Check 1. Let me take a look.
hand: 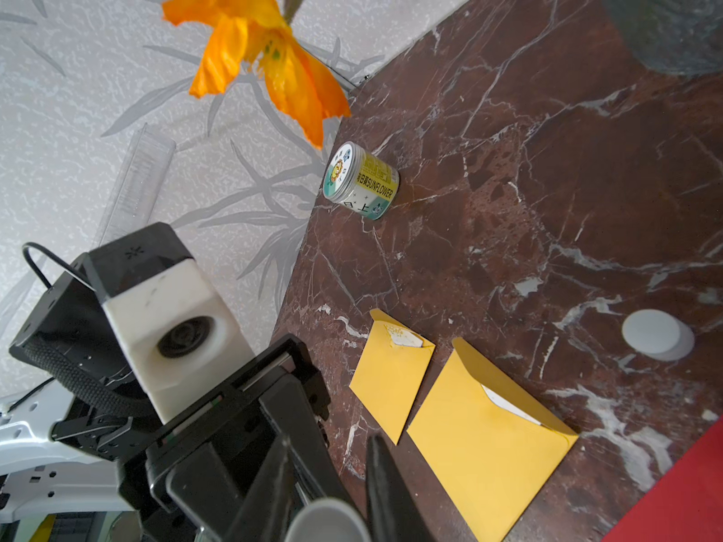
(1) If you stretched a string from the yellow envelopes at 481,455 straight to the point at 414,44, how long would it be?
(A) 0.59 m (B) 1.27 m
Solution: A
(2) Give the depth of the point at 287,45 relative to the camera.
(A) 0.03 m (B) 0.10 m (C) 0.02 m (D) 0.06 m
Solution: B
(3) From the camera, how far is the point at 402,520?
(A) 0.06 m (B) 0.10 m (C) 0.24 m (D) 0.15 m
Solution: A
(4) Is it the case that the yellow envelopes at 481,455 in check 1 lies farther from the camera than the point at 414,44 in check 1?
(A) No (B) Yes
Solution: A
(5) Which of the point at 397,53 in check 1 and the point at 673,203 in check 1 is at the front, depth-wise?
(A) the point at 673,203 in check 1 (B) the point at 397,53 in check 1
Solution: A
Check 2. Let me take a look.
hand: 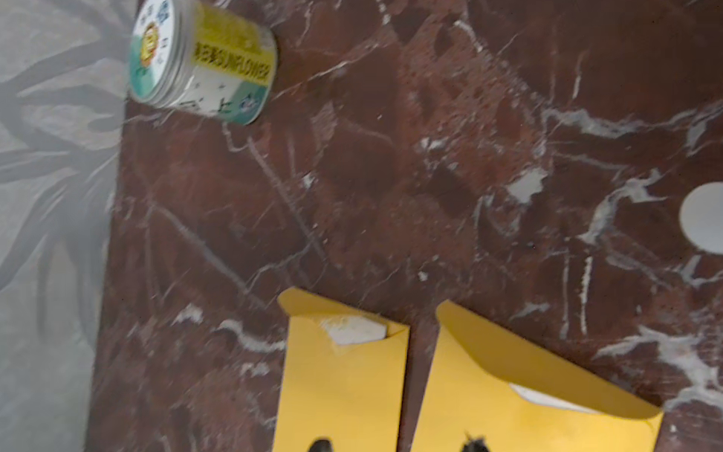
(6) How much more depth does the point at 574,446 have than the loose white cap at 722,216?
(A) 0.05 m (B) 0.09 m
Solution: A
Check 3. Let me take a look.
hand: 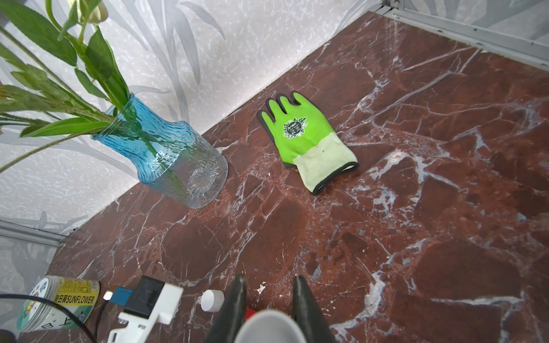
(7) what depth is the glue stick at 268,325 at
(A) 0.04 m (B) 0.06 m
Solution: B
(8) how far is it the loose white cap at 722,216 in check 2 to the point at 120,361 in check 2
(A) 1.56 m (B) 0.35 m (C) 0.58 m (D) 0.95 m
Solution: C
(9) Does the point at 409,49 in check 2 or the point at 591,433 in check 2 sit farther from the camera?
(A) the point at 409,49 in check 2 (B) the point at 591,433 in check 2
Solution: A
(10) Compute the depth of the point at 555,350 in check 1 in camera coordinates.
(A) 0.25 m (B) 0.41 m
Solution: A
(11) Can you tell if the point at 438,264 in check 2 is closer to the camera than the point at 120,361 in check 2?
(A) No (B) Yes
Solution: B
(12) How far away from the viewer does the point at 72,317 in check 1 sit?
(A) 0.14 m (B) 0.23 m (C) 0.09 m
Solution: A
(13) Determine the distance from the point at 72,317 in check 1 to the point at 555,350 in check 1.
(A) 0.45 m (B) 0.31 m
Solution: B
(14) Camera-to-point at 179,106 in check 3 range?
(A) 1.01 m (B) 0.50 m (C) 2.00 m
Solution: B
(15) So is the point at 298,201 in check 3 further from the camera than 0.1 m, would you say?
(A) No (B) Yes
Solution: B
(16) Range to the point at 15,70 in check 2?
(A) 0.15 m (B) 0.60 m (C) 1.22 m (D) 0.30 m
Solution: B
